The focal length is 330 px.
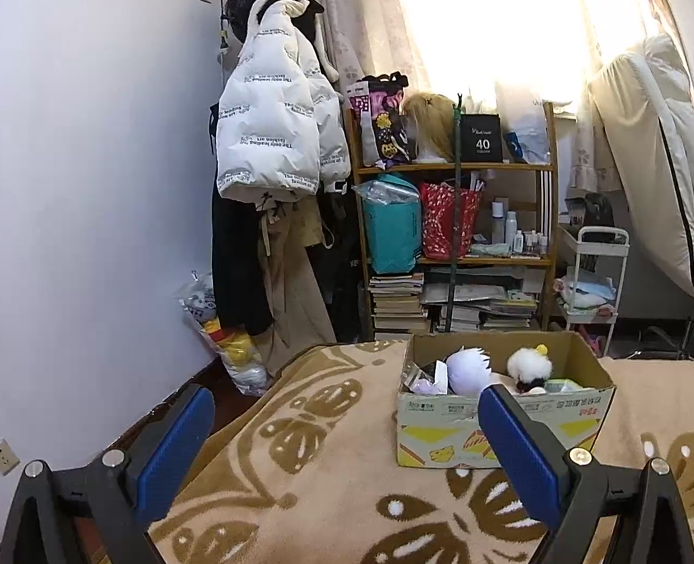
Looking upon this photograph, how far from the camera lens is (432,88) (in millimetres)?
1063

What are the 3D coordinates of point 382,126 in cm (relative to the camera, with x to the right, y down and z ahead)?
(11.5, -50.8, 98.2)

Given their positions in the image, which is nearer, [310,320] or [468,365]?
[468,365]

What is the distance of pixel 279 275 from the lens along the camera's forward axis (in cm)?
112.4

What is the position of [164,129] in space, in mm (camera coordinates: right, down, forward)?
(-664, -564, 973)

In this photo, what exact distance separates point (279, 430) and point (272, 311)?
0.746 metres

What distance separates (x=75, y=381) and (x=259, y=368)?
68.5 centimetres

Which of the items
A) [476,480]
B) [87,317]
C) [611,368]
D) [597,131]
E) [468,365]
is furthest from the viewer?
[597,131]

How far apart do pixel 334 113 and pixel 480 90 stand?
0.541 m

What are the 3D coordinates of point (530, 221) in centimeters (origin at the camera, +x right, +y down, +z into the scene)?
(73.9, -25.1, 116.1)

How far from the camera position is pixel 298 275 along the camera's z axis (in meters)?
1.145

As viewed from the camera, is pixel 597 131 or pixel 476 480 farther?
pixel 597 131

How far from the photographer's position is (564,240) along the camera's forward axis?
3.227 feet

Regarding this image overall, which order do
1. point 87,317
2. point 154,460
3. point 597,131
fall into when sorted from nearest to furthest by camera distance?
point 154,460
point 87,317
point 597,131

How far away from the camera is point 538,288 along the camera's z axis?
1.077m

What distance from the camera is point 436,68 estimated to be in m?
1.026

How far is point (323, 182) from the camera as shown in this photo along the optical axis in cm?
102.3

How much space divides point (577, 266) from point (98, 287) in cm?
146.9

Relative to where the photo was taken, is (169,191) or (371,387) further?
(169,191)

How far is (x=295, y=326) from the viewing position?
1.203m

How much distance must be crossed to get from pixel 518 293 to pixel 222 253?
1.054 m

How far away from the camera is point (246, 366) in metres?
1.165

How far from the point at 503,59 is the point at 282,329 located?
1304 mm
